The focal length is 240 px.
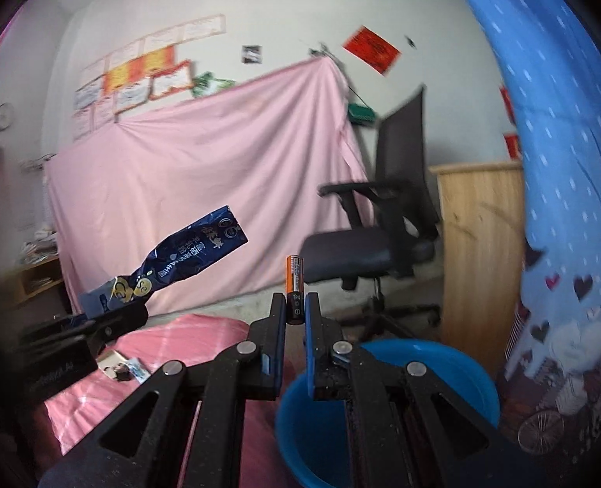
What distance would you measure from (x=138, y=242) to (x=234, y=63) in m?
1.13

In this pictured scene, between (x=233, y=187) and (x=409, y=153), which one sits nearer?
(x=409, y=153)

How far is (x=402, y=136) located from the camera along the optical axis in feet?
2.37

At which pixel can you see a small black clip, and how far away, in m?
[122, 371], 0.250 m

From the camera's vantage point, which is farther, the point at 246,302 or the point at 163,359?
the point at 246,302

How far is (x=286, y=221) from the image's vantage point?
1178mm

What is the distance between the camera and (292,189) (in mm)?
1147

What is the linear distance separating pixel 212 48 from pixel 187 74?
8.80 inches

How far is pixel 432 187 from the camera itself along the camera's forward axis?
632mm

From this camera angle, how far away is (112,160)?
0.97 metres

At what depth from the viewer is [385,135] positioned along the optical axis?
2.992 ft

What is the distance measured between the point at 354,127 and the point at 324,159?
11.15 inches

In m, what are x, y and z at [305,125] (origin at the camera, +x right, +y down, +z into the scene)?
(0.028, -0.603, 1.111)

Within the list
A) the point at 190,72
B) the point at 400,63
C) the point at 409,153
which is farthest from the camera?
the point at 400,63

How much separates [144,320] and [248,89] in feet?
4.18

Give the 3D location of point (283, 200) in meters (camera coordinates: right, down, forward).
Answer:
(-0.080, -0.212, 1.151)

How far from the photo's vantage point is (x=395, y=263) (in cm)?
58.5

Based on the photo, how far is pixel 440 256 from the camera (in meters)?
1.38
